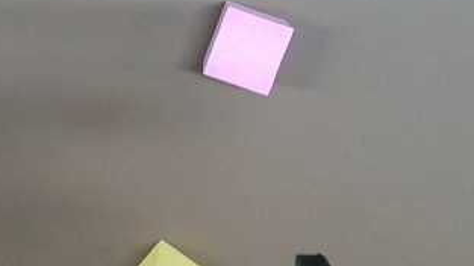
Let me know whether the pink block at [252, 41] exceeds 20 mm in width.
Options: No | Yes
Yes
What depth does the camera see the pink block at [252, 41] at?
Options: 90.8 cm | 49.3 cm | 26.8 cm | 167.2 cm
49.3 cm
